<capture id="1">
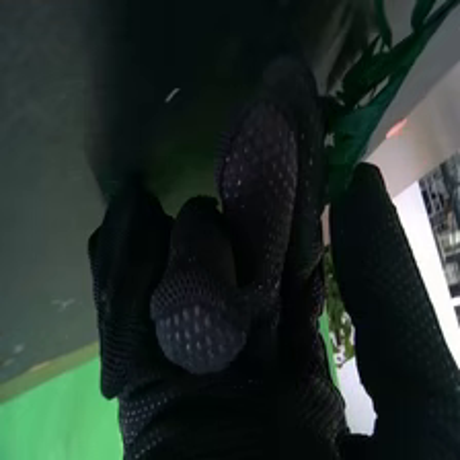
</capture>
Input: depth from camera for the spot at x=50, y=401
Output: 40.5 inches
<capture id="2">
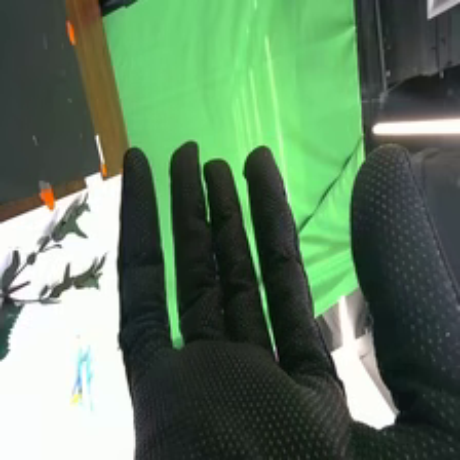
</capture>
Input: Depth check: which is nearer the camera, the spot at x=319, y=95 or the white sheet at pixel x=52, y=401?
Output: The white sheet at pixel x=52, y=401
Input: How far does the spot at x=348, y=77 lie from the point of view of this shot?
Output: 52.4 inches
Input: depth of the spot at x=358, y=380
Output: 131.2 inches
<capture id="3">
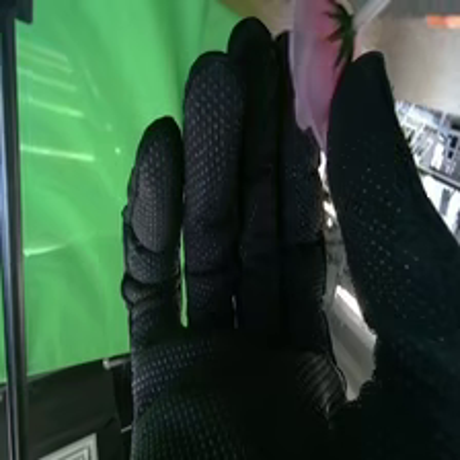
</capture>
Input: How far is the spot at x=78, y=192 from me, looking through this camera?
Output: 40.5 inches
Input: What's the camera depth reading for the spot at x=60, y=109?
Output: 36.2 inches
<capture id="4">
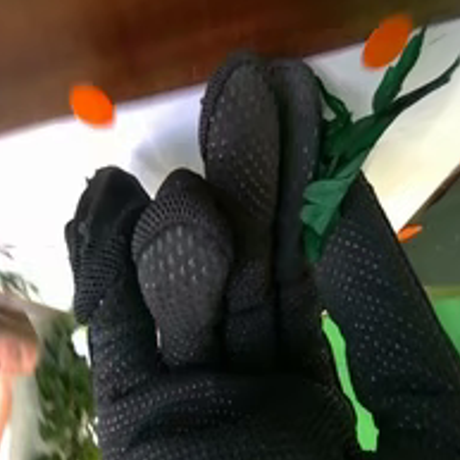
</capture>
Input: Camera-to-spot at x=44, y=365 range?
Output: 108.2 inches
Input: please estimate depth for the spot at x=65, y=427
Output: 105.9 inches
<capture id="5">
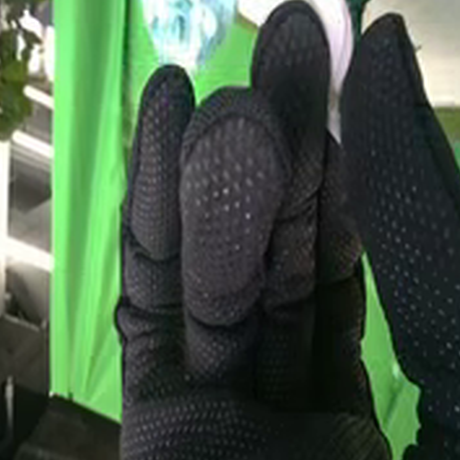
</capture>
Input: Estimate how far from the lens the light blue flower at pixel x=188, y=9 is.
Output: 5.0 inches
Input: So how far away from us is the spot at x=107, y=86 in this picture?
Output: 44.9 inches
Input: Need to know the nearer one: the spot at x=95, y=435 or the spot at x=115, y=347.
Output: The spot at x=115, y=347
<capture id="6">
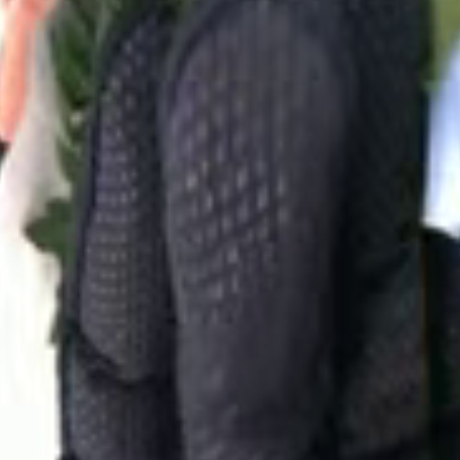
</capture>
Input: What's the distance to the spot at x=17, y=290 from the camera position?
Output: 120.2 inches
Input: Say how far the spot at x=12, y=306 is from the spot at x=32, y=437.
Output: 16.8 inches
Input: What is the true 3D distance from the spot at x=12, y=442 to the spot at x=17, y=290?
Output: 17.0 inches
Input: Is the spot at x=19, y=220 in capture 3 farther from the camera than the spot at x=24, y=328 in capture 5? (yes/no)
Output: No
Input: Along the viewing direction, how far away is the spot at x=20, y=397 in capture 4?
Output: 104.0 inches
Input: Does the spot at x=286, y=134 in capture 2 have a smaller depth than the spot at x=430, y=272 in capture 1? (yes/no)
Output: Yes
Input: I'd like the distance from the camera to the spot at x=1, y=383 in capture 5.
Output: 94.0 inches
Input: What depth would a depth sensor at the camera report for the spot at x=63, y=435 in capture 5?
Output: 84.7 inches
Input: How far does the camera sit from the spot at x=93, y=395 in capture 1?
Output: 42.2 inches
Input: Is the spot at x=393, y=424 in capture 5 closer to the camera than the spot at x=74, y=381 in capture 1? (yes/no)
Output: No
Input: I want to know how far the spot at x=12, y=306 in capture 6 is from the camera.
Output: 119.5 inches
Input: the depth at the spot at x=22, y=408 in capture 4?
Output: 103.3 inches
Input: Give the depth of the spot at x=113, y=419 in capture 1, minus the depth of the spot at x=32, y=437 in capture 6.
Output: -82.5 inches
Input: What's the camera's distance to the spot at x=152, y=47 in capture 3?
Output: 40.6 inches
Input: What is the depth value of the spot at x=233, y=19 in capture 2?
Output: 49.8 inches
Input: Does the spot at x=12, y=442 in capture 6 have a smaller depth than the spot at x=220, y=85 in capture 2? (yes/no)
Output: No
